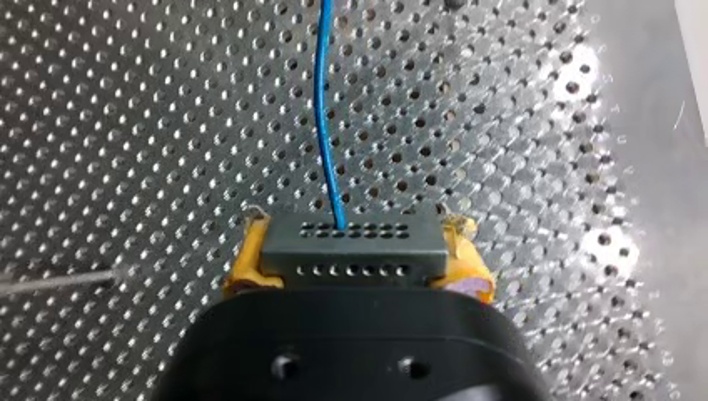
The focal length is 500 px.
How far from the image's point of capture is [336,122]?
1.142 feet

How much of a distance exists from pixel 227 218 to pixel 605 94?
0.876ft

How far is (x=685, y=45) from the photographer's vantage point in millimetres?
321

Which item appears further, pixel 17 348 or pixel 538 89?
pixel 17 348

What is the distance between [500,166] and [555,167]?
3.5cm

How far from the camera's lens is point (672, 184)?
1.044ft

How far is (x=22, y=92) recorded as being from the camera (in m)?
0.38

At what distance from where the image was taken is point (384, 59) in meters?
0.34

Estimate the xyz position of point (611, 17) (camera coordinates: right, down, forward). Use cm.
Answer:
(16.9, -12.3, 32.6)

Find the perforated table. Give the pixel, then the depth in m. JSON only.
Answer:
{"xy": [126, 124], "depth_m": 0.371}

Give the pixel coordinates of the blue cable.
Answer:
(321, 109)

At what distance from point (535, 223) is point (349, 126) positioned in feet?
0.46

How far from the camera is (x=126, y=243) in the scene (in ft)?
1.20

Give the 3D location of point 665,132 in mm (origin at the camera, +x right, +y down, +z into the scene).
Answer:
(200, -47, 320)

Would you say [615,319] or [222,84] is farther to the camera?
[222,84]

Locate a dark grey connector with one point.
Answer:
(349, 249)

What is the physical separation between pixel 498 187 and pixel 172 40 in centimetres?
25.5

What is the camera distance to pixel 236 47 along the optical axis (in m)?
0.36

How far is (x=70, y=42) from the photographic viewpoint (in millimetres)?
378

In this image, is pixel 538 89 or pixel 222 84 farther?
pixel 222 84
